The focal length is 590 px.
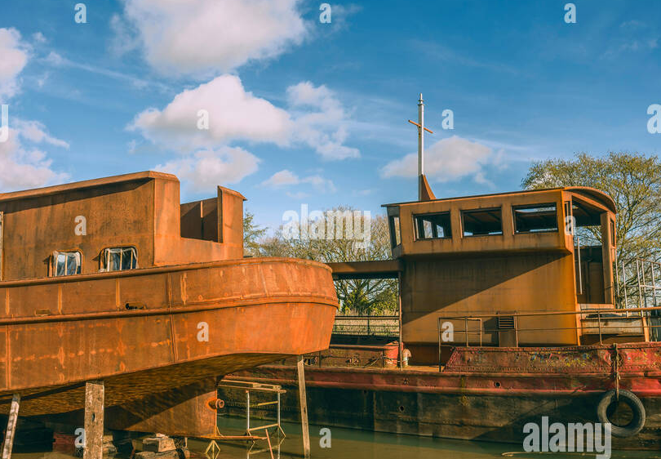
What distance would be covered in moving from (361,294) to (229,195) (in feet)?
73.5

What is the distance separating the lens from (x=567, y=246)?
576 inches

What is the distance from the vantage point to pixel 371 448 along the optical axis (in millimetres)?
13514

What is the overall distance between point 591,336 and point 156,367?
35.1ft

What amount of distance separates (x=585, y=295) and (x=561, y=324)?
6.43 ft

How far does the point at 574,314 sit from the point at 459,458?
4812 millimetres

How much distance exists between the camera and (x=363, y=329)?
3037 cm

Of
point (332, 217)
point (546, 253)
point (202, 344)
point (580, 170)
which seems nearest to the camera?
point (202, 344)

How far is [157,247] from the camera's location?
10.8 metres

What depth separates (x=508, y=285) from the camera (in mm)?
15418

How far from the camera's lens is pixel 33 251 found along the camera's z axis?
1211cm

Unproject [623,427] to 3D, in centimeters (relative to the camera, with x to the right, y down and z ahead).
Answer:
(627, 424, 1248)

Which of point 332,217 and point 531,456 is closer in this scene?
point 531,456

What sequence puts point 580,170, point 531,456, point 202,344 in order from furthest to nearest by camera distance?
1. point 580,170
2. point 531,456
3. point 202,344

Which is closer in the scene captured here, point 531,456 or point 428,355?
point 531,456

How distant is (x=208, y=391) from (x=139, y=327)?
7.48 ft

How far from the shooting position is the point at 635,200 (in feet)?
90.7

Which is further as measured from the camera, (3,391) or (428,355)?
(428,355)

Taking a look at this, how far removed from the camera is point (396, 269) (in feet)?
55.5

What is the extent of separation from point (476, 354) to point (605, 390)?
9.63 feet

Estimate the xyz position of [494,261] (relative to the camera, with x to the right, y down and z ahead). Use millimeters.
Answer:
(4343, 866, 15672)

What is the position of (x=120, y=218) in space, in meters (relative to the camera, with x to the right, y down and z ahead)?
(-3.98, -0.20, 11.23)

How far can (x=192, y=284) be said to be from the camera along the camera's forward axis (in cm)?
988
